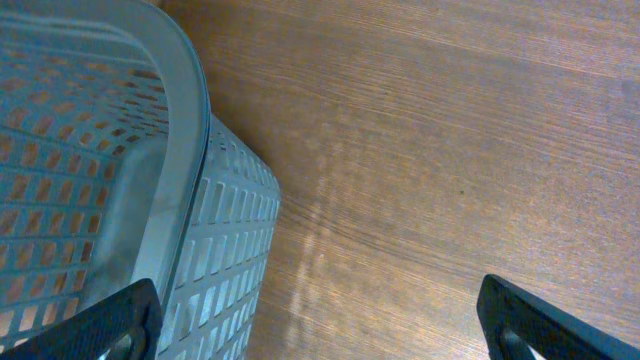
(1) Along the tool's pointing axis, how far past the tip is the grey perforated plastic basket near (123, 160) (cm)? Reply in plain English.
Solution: Along the gripper's pointing direction, the grey perforated plastic basket near (123, 160) lies ahead of the fingertips by 33.4 cm.
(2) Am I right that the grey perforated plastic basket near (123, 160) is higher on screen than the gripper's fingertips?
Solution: Yes.
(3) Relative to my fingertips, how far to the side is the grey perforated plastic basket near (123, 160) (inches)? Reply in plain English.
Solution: The arm's lateral step to align the jaws with the grey perforated plastic basket near (123, 160) is 10.6 in to the left.
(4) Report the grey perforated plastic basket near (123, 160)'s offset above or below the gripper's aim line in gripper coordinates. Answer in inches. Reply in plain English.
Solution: The up/down offset of the grey perforated plastic basket near (123, 160) from the tool axis, in the end effector's frame, is 3.8 in down.
